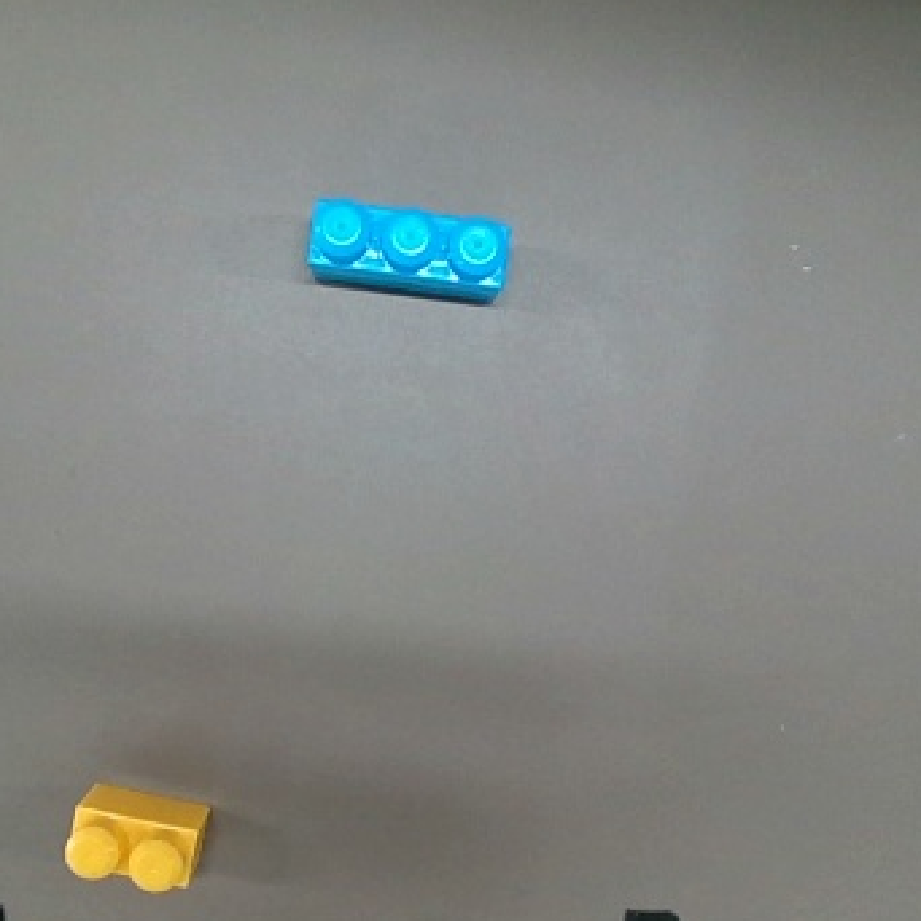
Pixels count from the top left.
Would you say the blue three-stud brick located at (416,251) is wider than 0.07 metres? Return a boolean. false
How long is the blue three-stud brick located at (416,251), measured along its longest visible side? about 0.093 metres
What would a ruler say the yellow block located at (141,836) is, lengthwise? about 0.063 metres
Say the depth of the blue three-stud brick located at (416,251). about 0.487 metres
